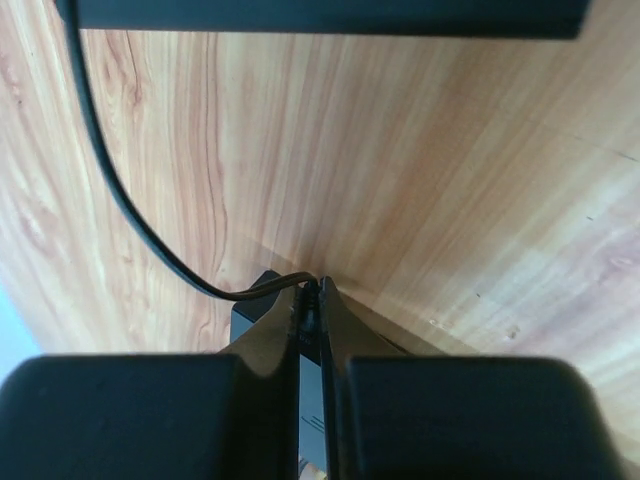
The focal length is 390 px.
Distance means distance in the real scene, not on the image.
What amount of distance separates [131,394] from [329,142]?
95 millimetres

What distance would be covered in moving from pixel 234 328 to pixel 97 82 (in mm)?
114

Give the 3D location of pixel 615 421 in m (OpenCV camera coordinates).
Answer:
(0.095, 0.058, 0.121)

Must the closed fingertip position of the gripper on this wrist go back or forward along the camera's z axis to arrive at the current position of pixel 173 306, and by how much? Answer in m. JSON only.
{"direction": "forward", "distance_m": 0.093}

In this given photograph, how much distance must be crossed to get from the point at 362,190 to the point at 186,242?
106 millimetres

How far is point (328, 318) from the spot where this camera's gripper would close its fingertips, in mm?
46

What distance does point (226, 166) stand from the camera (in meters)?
0.14

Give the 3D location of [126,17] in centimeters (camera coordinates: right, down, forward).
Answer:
(-3.8, -4.5, 7.8)

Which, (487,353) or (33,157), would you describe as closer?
(487,353)

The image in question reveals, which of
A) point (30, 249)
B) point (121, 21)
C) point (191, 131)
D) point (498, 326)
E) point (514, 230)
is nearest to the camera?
point (121, 21)

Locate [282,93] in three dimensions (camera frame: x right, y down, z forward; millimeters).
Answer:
(-10, -43, 114)

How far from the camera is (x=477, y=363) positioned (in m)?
0.03

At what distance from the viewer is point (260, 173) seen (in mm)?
137

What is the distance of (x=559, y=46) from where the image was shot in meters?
0.07

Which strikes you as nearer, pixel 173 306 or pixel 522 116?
pixel 522 116

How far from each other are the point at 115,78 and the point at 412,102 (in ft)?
0.38

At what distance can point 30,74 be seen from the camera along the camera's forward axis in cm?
17.5

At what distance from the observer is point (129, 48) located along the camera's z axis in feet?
0.44

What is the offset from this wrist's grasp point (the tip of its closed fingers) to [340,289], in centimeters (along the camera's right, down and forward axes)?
(1.1, 0.0, 0.2)

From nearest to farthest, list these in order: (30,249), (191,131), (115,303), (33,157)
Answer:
(191,131) < (33,157) < (115,303) < (30,249)

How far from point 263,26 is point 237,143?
2.86 inches

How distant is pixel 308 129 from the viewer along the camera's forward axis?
0.381 ft

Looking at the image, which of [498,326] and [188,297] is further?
[188,297]

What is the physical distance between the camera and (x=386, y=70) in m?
0.09

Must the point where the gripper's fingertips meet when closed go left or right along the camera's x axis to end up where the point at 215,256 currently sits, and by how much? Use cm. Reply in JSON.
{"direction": "left", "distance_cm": 4.6}

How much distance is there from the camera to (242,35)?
10.9 centimetres

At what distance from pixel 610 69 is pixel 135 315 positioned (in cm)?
30.2
